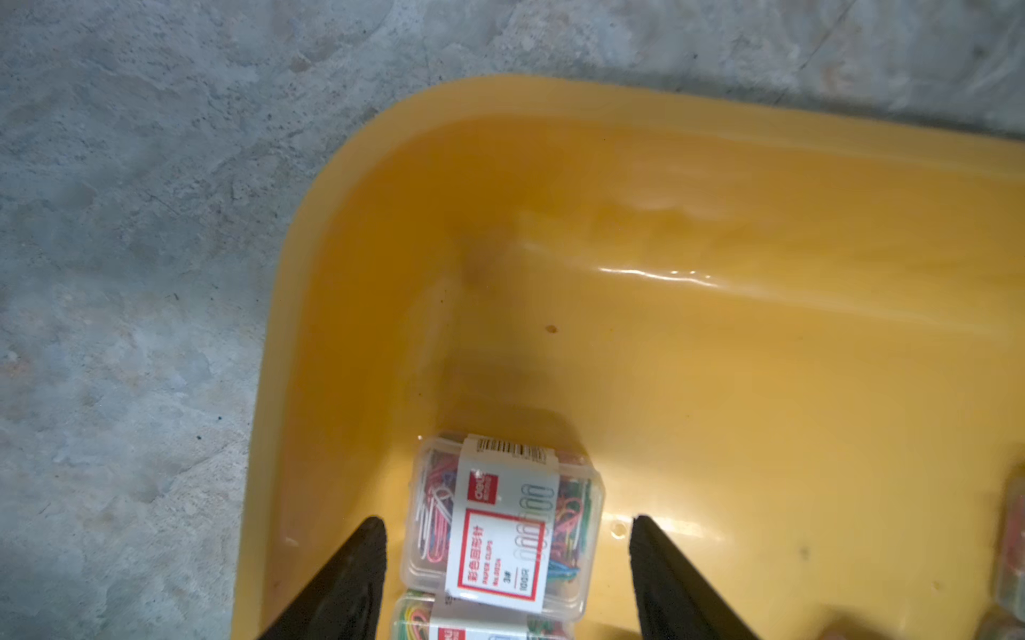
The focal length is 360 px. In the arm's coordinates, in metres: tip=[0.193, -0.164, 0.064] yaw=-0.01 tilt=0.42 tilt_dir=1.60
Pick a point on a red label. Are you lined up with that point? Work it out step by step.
Red label: at (482, 492)
Spot straight below the gripper: (507, 479)
Offset right in the image ≈ -0.008 m
Offset up in the image ≈ -0.004 m
Image right, in the arm's axes = (cos(yaw), sin(yaw)) = (cos(-0.01), sin(-0.01)) = (1.000, -0.010)
Image up, in the arm's axes = (-sin(yaw), cos(yaw)) = (0.010, 1.000)
Move = offset right * image right + offset up * image up = -0.008 * (1.000, -0.010) + (-0.004) * (0.010, 1.000) = (-0.008, -0.004) m
New position = tip + move = (0.193, -0.164) + (-0.008, -0.004) = (0.185, -0.168) m
Length of the move = sqrt((-0.008)^2 + (-0.004)^2) = 0.009 m
Lined up (within 0.02 m)? 0.009 < 0.02, so yes
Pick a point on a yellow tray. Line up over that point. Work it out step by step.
Yellow tray: at (710, 292)
Spot straight below the gripper: (507, 479)
Offset right in the image ≈ 0.079 m
Offset up in the image ≈ 0.061 m
Image right, in the arm's axes = (cos(yaw), sin(yaw)) = (cos(-0.01), sin(-0.01)) = (1.000, -0.010)
Image up, in the arm's axes = (-sin(yaw), cos(yaw)) = (0.010, 1.000)
Move = offset right * image right + offset up * image up = 0.079 * (1.000, -0.010) + 0.061 * (0.010, 1.000) = (0.080, 0.060) m
New position = tip + move = (0.193, -0.164) + (0.080, 0.060) = (0.273, -0.104) m
Length of the move = sqrt(0.080^2 + 0.060^2) = 0.100 m
Lined up before moving (within 0.02 m)? 0.100 >= 0.02, so no
